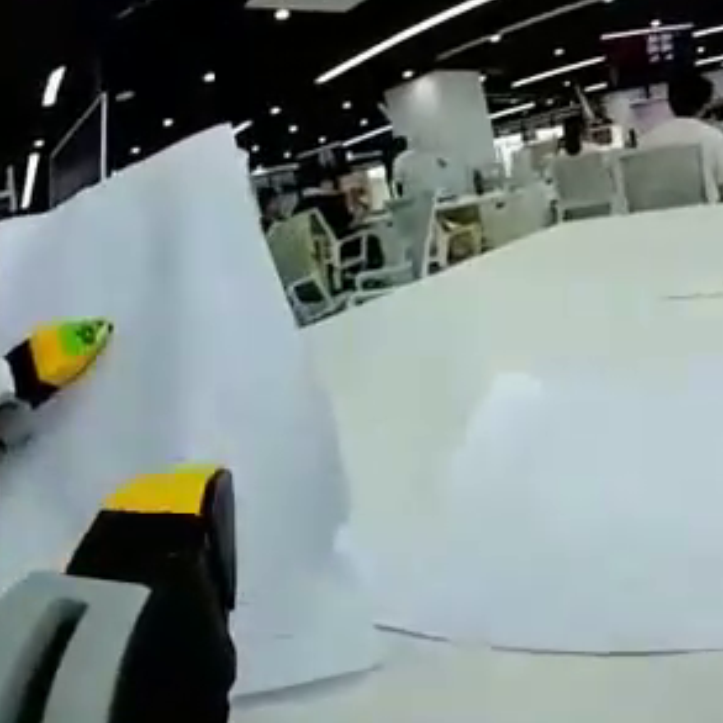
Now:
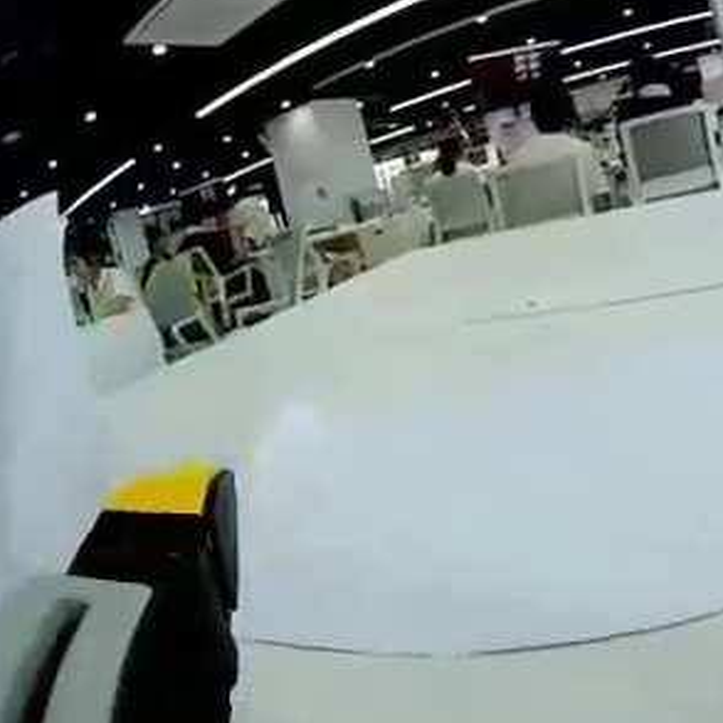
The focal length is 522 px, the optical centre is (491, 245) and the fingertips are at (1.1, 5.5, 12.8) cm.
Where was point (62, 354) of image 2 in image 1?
[252, 303]
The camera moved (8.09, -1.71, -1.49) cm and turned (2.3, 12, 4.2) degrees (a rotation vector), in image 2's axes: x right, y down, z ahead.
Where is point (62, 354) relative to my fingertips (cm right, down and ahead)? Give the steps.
Match in image 1: (252, 303)
Lens distortion: too large to triangulate
Estimated depth: about 20.3 cm
Right of the camera: about -22.8 cm
Down from the camera: about 5.8 cm
Offset = (right, down, depth) - fingertips = (-22.8, 5.8, 20.3) - (1.1, 5.5, 12.8) = (-23.9, 0.3, 7.5) cm
Between the fingers? no
